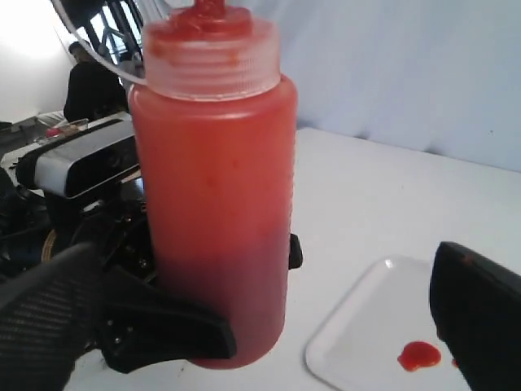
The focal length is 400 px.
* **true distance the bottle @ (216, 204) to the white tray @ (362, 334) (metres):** 0.349
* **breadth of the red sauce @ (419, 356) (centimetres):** 2.6
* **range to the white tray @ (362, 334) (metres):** 0.438
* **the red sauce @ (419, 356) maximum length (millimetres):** 41
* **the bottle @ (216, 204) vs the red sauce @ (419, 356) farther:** red sauce
